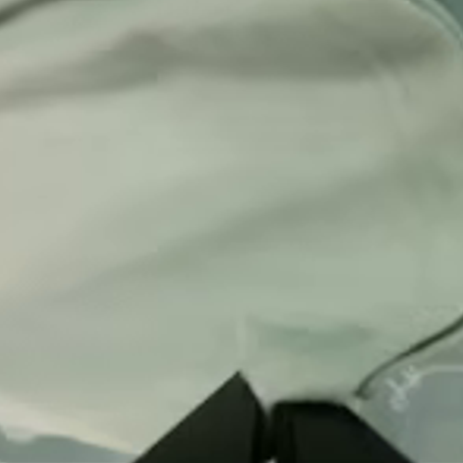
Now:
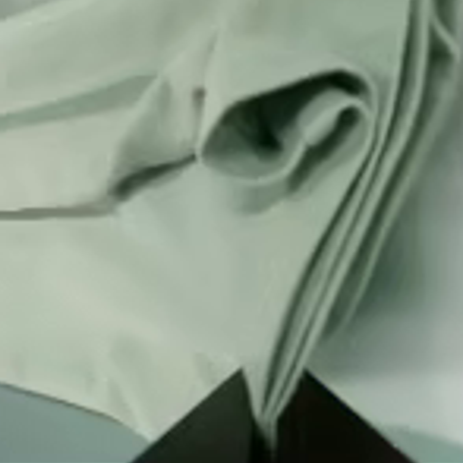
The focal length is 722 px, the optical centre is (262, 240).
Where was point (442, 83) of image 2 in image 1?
out of view
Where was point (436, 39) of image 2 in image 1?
out of view
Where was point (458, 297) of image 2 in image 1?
out of view
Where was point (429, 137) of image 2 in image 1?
out of view
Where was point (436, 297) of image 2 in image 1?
out of view
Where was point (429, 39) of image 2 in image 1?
out of view
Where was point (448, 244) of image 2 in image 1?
out of view
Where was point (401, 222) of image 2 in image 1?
out of view
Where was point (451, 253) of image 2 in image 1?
out of view
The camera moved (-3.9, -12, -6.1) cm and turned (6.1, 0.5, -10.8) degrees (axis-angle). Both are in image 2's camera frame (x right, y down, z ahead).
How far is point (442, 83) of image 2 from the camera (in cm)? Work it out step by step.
Same point in image 1: out of view, so can't triangulate
Depth ≈ 19.5 cm
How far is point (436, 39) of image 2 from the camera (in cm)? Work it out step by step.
Same point in image 1: out of view, so can't triangulate
Depth ≈ 19.2 cm
